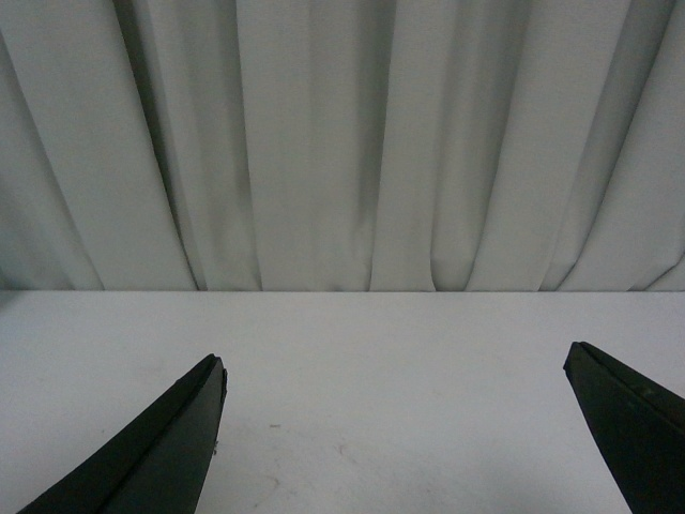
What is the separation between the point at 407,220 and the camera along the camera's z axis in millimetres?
509

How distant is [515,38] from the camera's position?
1.348 ft

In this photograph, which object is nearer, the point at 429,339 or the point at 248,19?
the point at 248,19

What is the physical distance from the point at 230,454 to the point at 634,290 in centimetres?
56.3

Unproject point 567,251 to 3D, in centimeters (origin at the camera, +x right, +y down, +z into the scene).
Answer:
(29.2, -1.4, 55.1)

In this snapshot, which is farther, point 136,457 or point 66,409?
point 66,409

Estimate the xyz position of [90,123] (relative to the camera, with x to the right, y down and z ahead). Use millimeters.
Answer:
(-260, -143, 435)

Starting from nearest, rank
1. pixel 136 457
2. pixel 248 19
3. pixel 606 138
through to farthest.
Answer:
pixel 136 457, pixel 248 19, pixel 606 138

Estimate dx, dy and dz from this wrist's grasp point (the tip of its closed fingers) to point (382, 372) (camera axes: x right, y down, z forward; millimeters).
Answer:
(35, 96, 359)

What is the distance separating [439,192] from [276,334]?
25.6 centimetres

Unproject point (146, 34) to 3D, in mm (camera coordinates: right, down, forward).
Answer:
(-187, -217, 402)

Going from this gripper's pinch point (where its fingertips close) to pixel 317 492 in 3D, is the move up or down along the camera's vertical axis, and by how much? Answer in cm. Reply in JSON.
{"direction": "down", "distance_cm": 16.3}

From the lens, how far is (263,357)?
478 mm

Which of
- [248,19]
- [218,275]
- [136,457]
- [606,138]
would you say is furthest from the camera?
[218,275]

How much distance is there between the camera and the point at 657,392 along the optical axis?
78 mm

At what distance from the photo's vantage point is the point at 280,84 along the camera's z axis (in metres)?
0.412

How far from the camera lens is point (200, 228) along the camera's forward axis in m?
0.514

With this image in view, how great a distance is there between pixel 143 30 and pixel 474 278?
0.469 meters

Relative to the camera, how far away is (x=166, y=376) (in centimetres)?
45.3

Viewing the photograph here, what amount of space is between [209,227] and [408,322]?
271mm

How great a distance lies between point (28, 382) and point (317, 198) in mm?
365

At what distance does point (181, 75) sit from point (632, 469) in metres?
0.451

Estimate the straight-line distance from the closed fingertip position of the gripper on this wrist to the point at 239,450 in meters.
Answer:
0.325

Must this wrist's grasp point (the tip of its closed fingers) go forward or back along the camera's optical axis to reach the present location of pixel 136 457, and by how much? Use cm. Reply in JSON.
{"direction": "back", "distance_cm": 3.3}

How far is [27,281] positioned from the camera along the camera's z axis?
58.0 centimetres

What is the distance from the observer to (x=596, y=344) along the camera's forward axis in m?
0.498

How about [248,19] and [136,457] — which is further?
[248,19]
